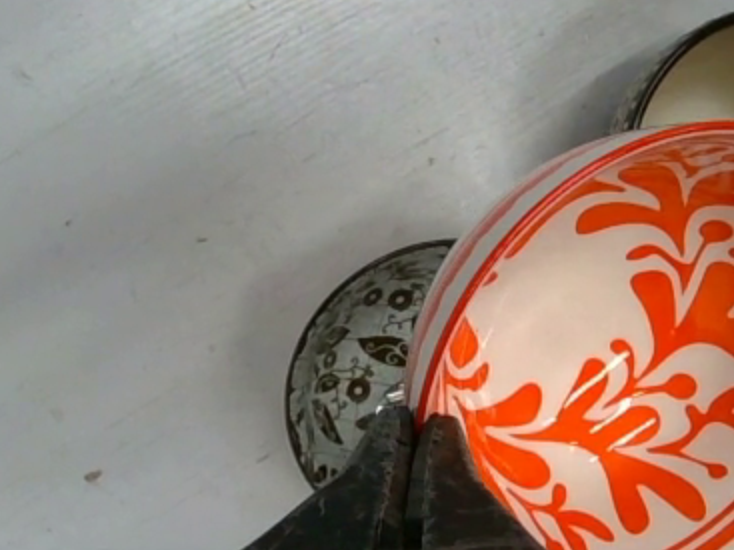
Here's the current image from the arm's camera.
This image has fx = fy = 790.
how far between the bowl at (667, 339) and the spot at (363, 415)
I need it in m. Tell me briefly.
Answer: Approximately 0.154 m.
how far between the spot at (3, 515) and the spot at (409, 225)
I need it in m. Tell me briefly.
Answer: Approximately 0.199 m.
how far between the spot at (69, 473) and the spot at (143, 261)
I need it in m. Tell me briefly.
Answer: Approximately 0.092 m.
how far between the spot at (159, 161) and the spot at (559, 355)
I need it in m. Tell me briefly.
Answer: Approximately 0.177 m.
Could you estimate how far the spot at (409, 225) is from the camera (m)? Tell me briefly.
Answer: About 0.325 m.
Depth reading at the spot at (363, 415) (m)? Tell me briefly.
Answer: That's 0.321 m.
